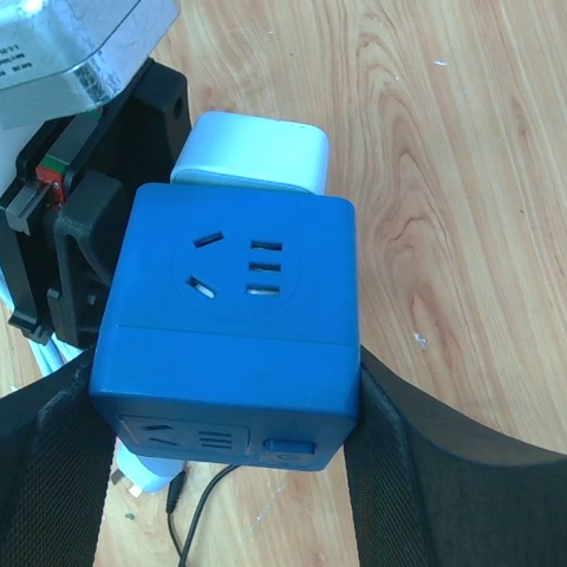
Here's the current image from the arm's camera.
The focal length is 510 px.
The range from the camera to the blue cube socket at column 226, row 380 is 0.105 m.
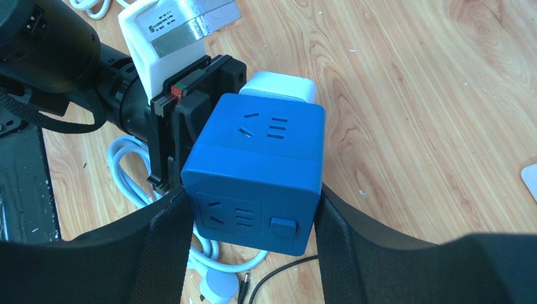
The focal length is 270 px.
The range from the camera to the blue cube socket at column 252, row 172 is 0.111 m.
